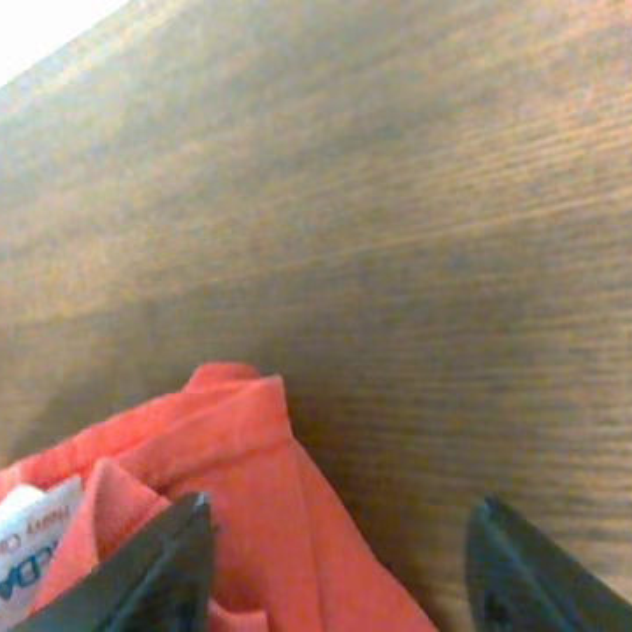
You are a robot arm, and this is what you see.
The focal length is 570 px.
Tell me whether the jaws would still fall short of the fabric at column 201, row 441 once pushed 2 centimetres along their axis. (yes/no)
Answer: Yes
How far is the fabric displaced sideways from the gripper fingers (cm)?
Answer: 3.3 left
